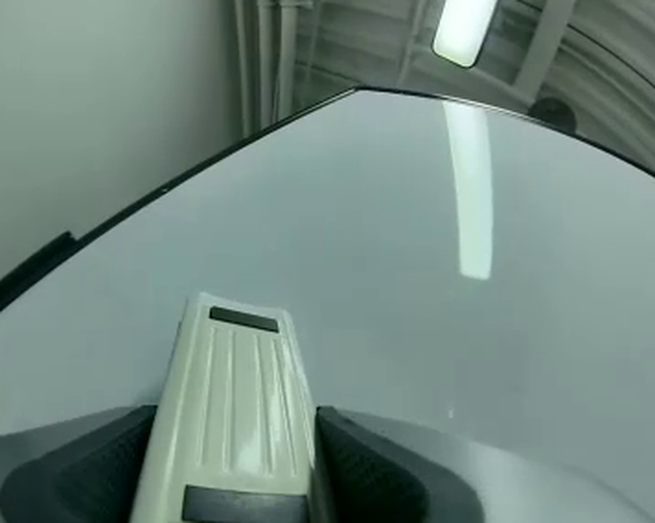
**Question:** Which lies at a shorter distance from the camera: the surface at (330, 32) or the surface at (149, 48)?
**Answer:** surface at (149, 48)

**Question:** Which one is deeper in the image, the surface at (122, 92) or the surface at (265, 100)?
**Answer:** surface at (265, 100)

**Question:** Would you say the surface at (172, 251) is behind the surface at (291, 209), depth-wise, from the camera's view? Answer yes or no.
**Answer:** no

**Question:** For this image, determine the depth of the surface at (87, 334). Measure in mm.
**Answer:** 141

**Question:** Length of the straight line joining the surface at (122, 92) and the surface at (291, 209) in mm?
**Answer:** 1692

